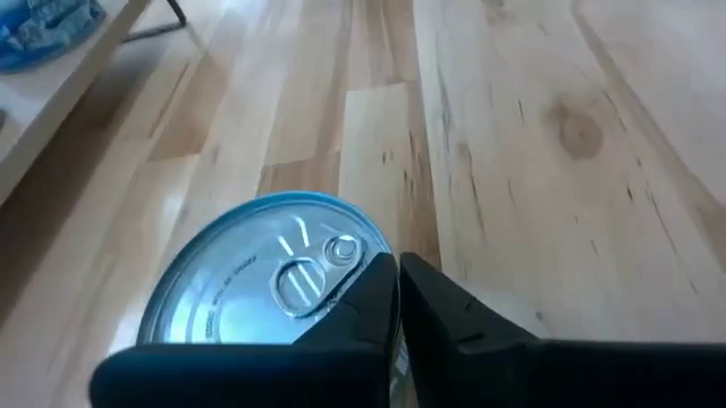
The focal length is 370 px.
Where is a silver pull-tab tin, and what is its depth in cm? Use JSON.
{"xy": [311, 273], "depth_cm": 11.9}
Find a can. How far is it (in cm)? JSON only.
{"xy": [255, 279], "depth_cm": 12.1}
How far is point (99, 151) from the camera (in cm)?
24.5
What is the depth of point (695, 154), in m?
0.142
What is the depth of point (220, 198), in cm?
19.1
